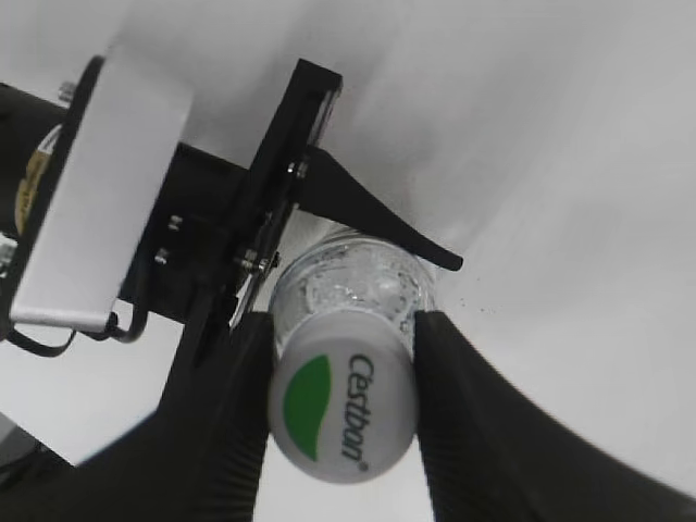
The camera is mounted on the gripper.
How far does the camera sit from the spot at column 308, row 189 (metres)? Approximately 0.185 m.
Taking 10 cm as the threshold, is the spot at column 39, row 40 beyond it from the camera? Yep.
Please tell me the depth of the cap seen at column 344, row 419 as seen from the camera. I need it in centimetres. It's about 10.2 cm away.
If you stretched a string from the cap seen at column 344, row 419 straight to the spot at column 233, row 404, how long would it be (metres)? Roughly 0.027 m in a straight line.
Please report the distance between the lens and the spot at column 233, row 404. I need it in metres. Depth: 0.084 m.
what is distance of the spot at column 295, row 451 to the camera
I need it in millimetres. Depth: 102 mm.
